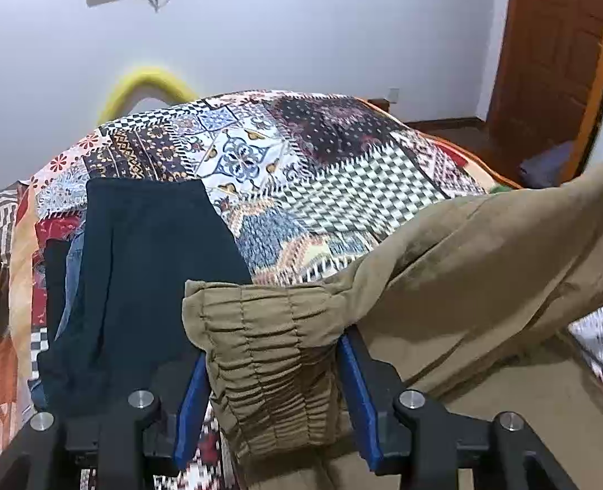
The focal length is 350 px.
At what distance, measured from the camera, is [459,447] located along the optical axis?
0.07 metres

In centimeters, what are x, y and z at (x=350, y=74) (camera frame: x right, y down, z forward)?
(25.3, -84.6, 155.4)

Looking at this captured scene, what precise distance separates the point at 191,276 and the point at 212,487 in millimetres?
237

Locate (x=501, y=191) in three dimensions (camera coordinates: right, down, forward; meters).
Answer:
(0.349, -0.093, 0.520)

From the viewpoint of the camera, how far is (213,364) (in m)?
0.10

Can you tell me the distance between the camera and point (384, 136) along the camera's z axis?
0.62 meters

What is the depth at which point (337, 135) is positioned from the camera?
0.63 m

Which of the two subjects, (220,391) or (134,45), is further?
(134,45)

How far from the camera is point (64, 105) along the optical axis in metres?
1.03

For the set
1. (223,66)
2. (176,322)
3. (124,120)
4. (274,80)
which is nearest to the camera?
(176,322)

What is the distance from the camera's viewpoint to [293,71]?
55.89 inches

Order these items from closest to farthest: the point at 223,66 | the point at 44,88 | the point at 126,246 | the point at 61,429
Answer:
the point at 61,429, the point at 126,246, the point at 44,88, the point at 223,66

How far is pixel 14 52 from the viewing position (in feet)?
2.58

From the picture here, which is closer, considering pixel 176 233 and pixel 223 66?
pixel 176 233

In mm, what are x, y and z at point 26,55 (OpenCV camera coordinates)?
(-1006, -720, 823)

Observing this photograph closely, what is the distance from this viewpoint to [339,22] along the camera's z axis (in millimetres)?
1341

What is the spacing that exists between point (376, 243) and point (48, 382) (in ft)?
1.30

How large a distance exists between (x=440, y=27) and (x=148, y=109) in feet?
5.33

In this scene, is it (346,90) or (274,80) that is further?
(346,90)

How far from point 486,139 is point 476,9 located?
2.888 feet

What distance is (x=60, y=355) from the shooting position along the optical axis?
266 millimetres

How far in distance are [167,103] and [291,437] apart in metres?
1.40

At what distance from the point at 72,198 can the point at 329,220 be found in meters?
0.42
